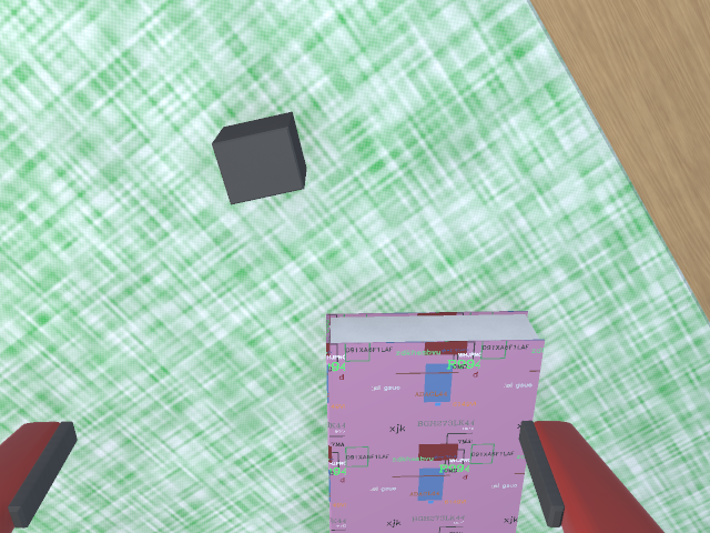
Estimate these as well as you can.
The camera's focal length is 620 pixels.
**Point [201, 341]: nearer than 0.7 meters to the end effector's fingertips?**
Yes

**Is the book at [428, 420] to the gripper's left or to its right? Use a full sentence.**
Measured against the claw, the book at [428, 420] lies right.

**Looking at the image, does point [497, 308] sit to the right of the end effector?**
Yes

